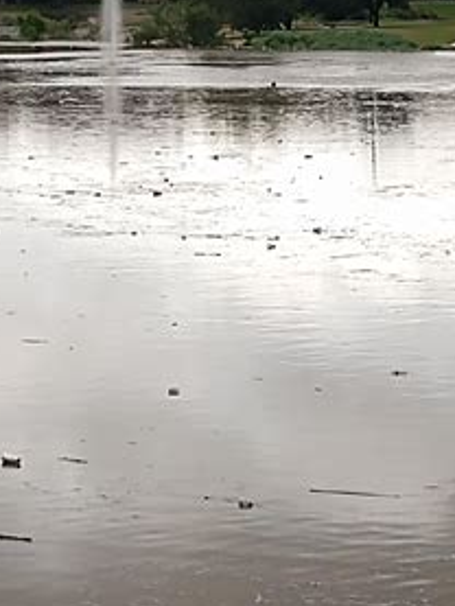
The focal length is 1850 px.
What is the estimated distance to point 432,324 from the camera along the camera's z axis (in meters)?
15.5

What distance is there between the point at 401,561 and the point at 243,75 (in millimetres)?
52408

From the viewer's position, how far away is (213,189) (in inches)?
1010

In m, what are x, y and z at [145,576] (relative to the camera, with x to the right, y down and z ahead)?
(-0.41, 1.37, 9.37)

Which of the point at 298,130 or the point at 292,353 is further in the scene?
the point at 298,130

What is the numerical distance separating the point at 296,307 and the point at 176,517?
625 cm

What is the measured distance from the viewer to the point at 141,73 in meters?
63.5

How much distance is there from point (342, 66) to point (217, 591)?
60572mm

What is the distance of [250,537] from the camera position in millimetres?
9957

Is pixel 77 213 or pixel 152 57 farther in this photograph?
pixel 152 57

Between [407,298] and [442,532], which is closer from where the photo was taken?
[442,532]

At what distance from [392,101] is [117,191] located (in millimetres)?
21596

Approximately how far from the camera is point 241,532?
10.0 m

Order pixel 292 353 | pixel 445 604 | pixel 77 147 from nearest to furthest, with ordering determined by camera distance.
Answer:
pixel 445 604
pixel 292 353
pixel 77 147

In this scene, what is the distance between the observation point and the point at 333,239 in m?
20.6

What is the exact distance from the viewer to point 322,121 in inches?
1535

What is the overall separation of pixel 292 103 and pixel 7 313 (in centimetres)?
2938

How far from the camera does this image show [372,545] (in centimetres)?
980

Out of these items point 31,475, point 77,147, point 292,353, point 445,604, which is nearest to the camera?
point 445,604

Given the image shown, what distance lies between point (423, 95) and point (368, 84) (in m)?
6.51

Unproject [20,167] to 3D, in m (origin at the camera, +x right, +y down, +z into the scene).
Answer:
(-3.25, -2.13, 28.94)

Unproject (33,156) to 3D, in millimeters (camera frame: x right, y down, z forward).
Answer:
(-3244, -2453, 30851)

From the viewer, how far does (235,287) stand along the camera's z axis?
17.3 metres
